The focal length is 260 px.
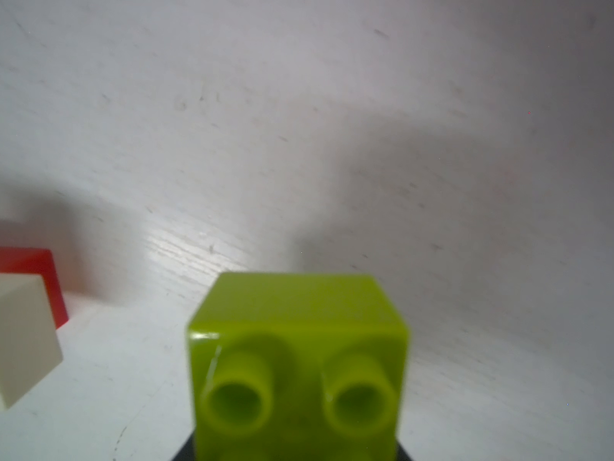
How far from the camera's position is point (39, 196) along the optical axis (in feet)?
0.27

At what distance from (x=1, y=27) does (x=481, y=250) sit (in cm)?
16.8

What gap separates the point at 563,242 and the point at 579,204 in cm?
1.3

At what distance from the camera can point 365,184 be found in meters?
0.09

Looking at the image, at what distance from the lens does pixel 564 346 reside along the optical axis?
11.2cm

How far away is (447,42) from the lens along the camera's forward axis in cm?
7.8

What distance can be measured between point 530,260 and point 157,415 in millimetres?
169

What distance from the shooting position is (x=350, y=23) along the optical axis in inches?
2.95

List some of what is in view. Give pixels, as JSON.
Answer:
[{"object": "lime green brick", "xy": [296, 360]}]

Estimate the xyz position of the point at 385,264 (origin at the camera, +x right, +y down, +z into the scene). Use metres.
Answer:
(0.029, 0.012, 0.099)

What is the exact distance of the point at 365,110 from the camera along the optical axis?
0.270 ft

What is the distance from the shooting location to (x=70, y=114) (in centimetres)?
7.6

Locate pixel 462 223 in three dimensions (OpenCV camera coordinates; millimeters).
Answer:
(54, -2, 95)

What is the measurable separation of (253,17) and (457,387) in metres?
0.15

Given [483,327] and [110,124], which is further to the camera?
[483,327]

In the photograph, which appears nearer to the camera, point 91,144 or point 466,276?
point 91,144

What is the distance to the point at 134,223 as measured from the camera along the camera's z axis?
8.8 centimetres

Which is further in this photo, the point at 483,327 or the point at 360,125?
the point at 483,327
